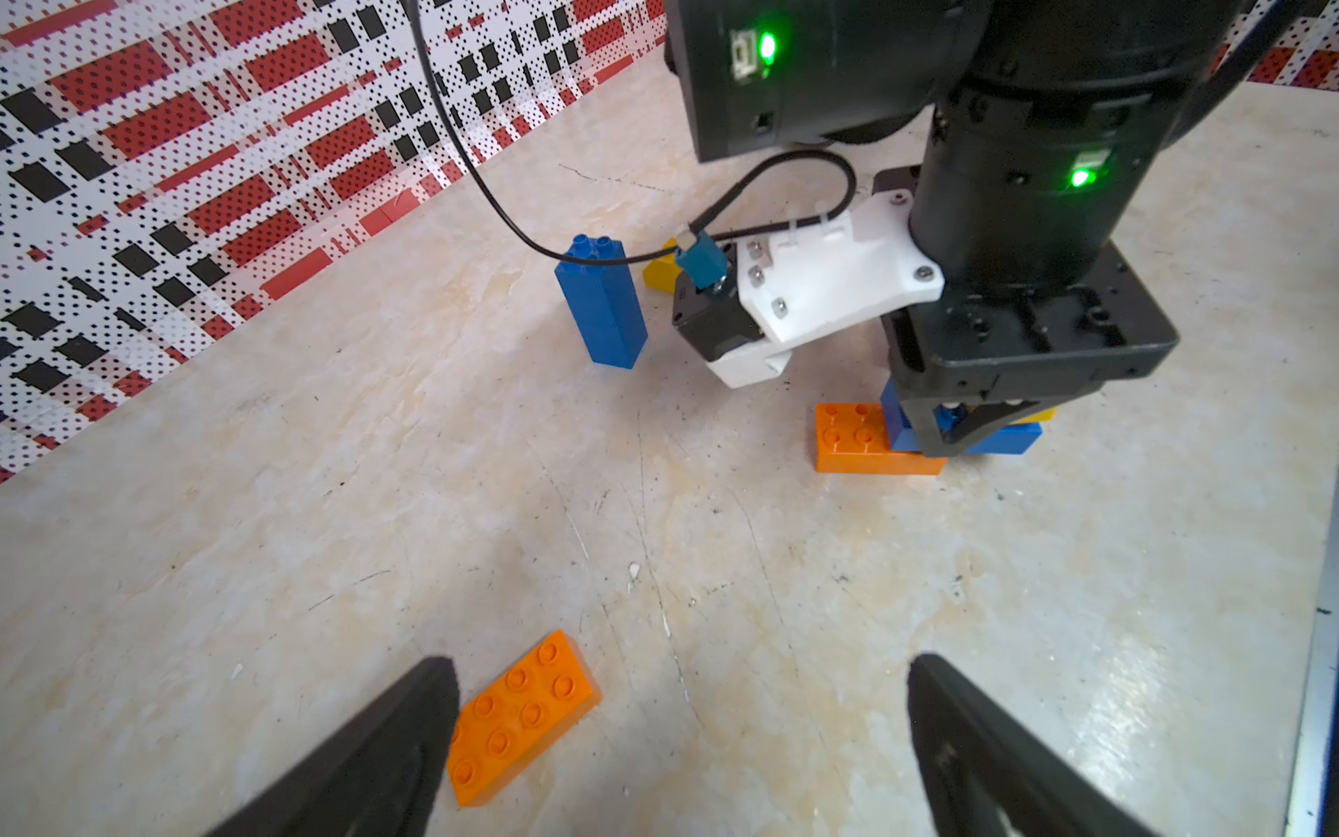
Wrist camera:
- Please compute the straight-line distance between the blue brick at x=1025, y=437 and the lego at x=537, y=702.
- The distance separating the blue brick at x=1025, y=437 and the lego at x=537, y=702 is roughly 0.248 m.
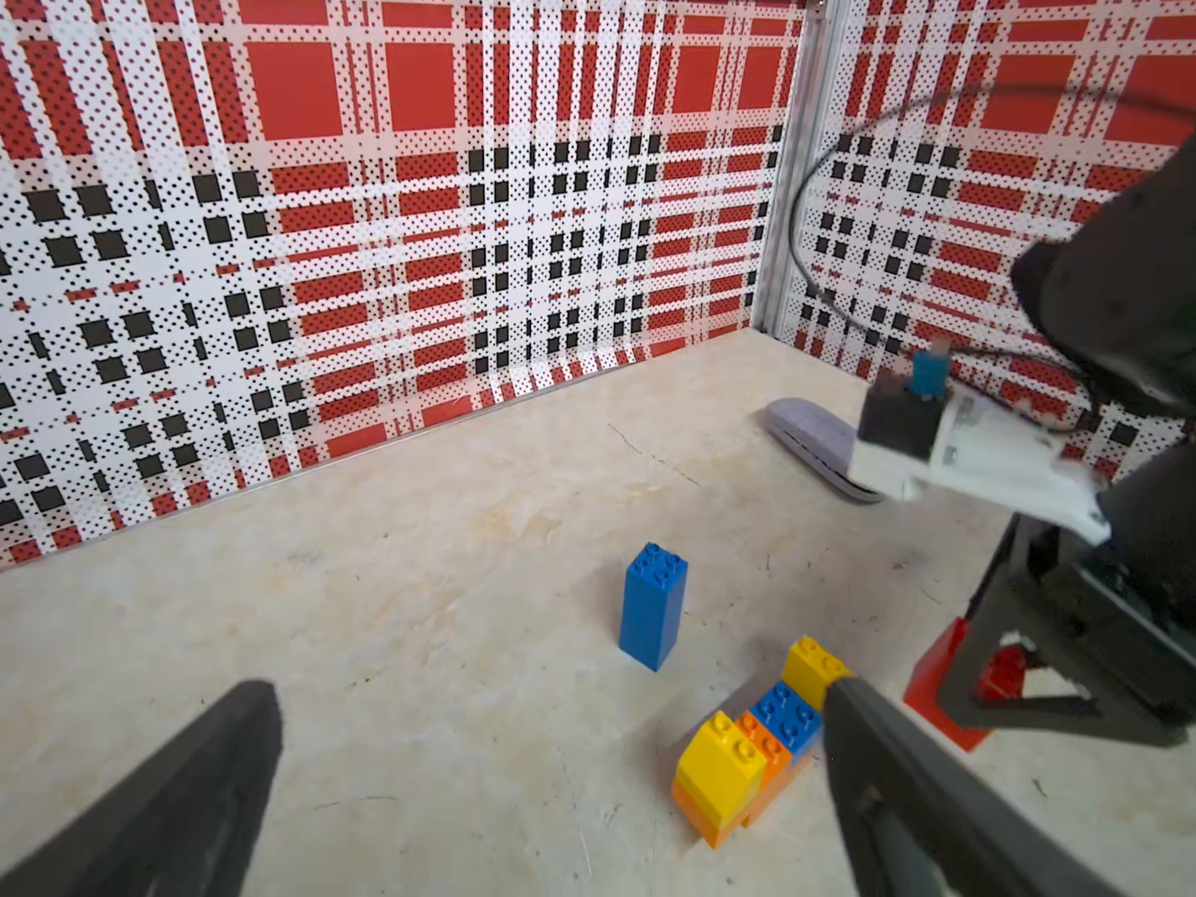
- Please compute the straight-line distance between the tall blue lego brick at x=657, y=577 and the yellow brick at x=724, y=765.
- The distance separating the tall blue lego brick at x=657, y=577 and the yellow brick at x=724, y=765 is roughly 0.108 m.
